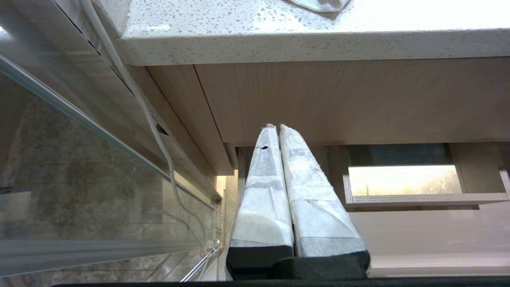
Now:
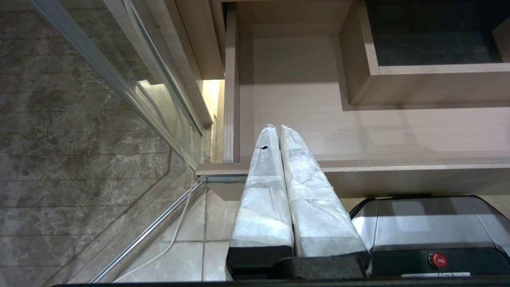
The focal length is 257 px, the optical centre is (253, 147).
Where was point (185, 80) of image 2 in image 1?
[204, 186]
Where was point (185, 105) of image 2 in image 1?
[203, 201]
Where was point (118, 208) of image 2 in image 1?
[146, 272]
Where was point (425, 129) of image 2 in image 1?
[393, 229]
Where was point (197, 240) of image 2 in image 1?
out of view
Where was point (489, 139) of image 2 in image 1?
[442, 238]
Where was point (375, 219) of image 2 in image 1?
out of view
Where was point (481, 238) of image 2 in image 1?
out of view
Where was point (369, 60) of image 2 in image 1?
[348, 191]
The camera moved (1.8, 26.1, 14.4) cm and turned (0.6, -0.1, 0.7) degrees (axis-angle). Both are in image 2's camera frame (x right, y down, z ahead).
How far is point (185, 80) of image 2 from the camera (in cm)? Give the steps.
In image 1: (204, 186)
Lens distortion: small
With the camera's turn undone = (204, 186) rotated by (-0.6, 0.1, -0.7) degrees = (205, 189)
Disparity in y = 189 - 80 = 109 px
Pixels from centre = 189 - 147 = 42 px
Depth = (focal length * move down - pixels from centre * move ahead) / disparity = (257 * 26.1 - 42 * 14.4) / 109 = (6707.7 - 604.8) / 109 = 6102.9 / 109 = 56.0 cm
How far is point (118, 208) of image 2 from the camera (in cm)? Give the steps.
In image 1: (146, 272)
Lens distortion: small
With the camera's turn undone = (146, 272) rotated by (-0.6, 0.1, -0.7) degrees = (148, 277)
Disparity in y = 277 - 208 = 69 px
Pixels from centre = 277 - 147 = 130 px
Depth = (focal length * move down - pixels from centre * move ahead) / disparity = (257 * 26.1 - 130 * 14.4) / 69 = (6707.7 - 1872) / 69 = 4835.7 / 69 = 70.1 cm
